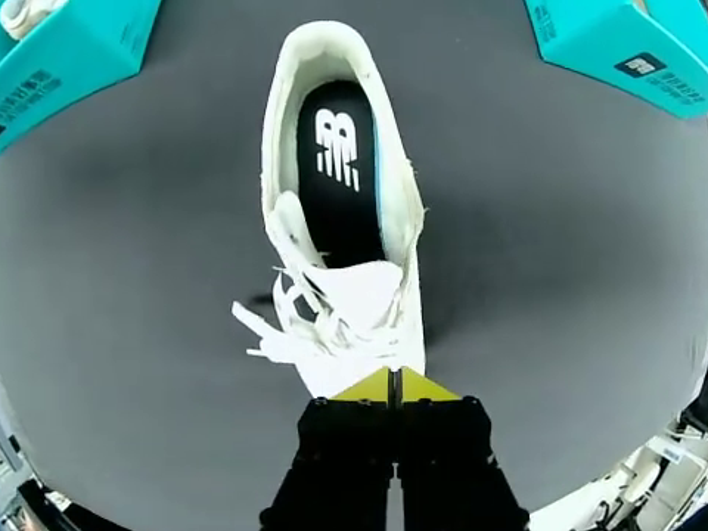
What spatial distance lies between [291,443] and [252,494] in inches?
4.36

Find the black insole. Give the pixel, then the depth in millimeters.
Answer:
[342,173], 206 millimeters

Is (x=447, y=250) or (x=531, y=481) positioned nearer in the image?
(x=447, y=250)

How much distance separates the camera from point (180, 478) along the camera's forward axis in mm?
272

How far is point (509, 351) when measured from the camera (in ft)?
0.900

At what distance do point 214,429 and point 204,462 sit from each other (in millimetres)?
61

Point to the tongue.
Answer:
(359,294)

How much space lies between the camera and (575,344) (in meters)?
0.282

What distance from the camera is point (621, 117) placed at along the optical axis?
0.250 m

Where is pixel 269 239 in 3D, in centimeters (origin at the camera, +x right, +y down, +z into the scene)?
(-6.9, -2.0, 24.5)

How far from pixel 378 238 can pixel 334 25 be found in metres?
0.144

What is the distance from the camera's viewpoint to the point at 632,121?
0.252 meters

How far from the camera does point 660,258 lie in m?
0.282

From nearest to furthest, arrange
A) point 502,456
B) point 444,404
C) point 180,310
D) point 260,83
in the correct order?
point 444,404 < point 260,83 < point 180,310 < point 502,456

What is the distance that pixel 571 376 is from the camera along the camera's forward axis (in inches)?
11.35

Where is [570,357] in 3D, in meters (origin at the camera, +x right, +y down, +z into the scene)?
(0.245, 0.111, 0.284)

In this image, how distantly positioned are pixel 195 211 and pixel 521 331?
1.060ft

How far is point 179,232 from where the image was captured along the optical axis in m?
0.238

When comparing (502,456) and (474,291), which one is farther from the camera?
(502,456)
